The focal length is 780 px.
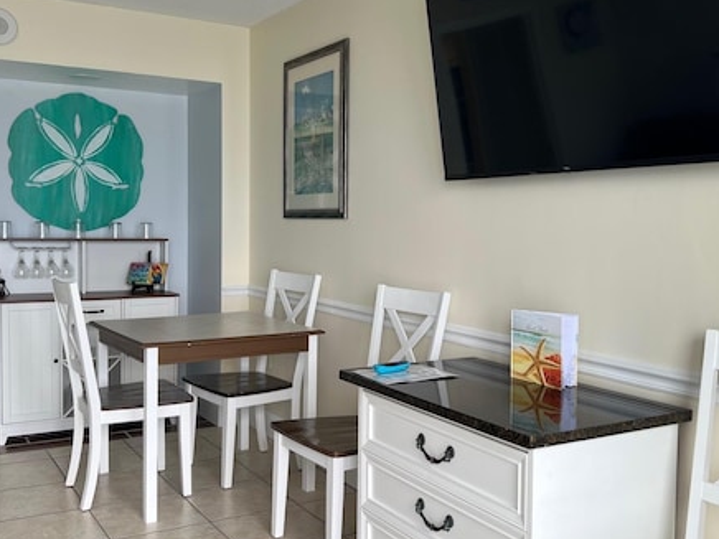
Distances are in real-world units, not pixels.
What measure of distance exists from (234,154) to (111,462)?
1928 mm

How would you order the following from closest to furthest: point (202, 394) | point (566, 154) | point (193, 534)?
point (566, 154) → point (193, 534) → point (202, 394)

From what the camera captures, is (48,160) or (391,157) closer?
(391,157)

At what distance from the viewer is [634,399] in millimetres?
2251

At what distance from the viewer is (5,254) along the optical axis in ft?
15.5

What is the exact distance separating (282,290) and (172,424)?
4.01 ft

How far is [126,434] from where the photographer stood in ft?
14.7

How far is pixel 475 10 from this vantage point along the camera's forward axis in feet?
8.82

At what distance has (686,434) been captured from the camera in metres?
2.15

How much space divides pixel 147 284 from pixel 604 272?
10.7 ft

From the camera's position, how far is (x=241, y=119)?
4.77 meters

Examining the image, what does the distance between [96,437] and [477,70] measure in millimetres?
2182

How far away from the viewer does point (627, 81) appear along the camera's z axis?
219 cm

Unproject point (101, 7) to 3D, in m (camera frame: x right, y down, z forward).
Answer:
(-1.45, -1.47, 4.34)

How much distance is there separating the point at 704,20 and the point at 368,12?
192cm

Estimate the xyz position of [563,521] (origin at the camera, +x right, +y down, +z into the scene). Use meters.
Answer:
(0.50, 0.62, 1.91)

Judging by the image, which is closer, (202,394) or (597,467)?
(597,467)

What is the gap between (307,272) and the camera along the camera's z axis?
4184 millimetres

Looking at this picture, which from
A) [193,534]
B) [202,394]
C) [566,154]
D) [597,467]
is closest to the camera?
[597,467]

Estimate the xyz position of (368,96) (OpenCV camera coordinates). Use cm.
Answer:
(4, -80, 358)

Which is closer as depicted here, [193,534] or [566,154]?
[566,154]

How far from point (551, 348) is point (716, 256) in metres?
0.56

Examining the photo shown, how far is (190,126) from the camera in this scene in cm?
524
